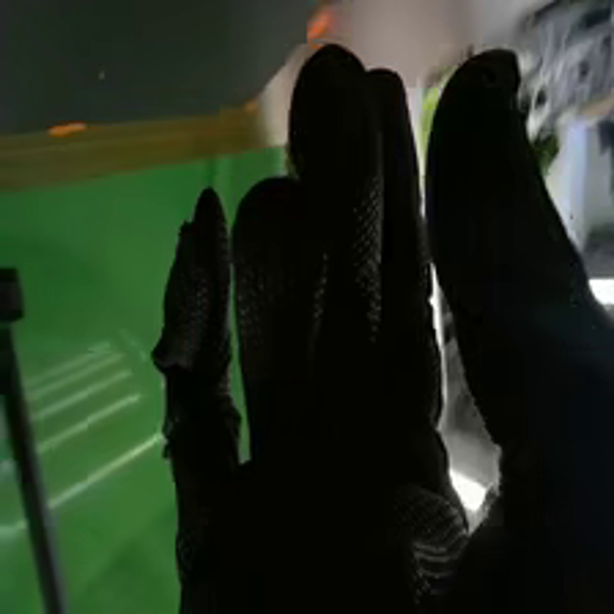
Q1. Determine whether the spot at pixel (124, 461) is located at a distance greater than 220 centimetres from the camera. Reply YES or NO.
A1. NO

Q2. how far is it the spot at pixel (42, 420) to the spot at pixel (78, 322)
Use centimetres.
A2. About 20.0 centimetres apart.

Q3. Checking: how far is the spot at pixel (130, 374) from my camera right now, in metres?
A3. Roughly 1.132 metres.

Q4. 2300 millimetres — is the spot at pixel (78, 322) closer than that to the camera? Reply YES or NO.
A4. YES

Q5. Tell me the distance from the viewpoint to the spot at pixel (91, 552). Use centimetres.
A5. Somewhere near 106.5 centimetres.

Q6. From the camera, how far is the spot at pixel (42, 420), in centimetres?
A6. It's roughly 99.0 centimetres from the lens.

